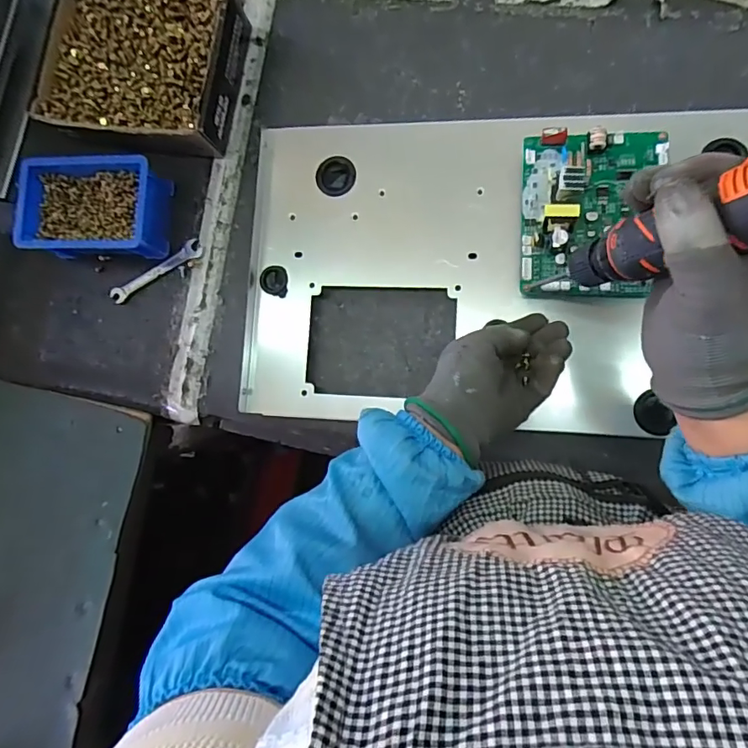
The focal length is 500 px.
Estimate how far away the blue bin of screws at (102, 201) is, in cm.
54.5
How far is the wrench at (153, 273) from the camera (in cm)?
56.0
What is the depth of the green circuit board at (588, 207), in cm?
44.1
